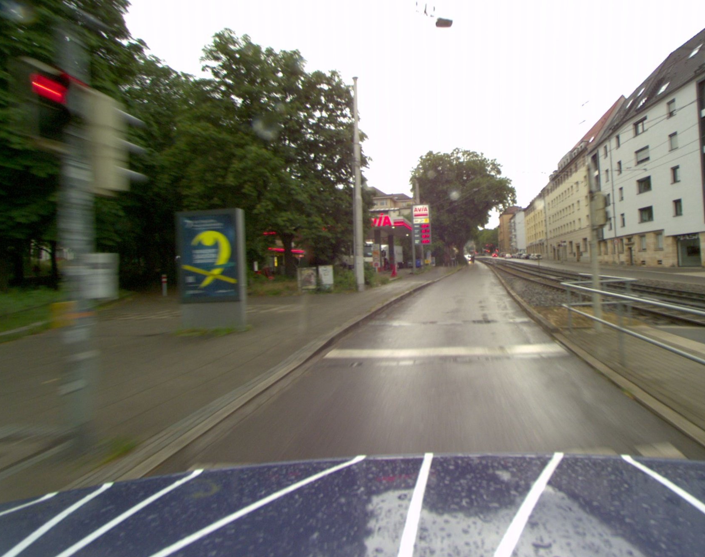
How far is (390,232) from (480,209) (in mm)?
20745

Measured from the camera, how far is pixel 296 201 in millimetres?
18476

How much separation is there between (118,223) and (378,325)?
16691 mm

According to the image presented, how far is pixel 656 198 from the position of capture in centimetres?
3235

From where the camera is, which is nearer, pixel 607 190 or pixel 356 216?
pixel 356 216

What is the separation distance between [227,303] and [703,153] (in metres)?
37.6

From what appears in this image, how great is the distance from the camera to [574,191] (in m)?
57.9

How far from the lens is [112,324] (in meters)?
11.9

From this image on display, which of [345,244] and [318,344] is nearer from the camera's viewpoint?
[318,344]

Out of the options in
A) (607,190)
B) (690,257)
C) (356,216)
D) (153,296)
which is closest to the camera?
(153,296)

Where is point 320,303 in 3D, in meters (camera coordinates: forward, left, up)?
(14.52, 1.01, -0.87)

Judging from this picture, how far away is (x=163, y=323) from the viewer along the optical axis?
11635mm

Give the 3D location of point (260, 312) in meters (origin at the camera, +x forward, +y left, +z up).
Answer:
(12.68, 2.64, -1.02)

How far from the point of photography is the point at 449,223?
61231mm

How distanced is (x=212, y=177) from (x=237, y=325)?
39.7 ft

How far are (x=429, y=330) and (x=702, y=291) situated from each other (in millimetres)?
14368

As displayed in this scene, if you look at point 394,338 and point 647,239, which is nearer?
point 394,338

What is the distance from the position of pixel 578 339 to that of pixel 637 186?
40.0 meters

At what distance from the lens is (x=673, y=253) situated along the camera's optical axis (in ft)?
101

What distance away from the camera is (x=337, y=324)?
956cm

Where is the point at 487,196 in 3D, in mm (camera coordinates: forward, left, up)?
(58836, -22087, 13312)

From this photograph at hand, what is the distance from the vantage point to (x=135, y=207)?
24177 millimetres

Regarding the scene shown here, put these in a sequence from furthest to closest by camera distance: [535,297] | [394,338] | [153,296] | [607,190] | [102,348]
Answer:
[607,190]
[153,296]
[535,297]
[102,348]
[394,338]
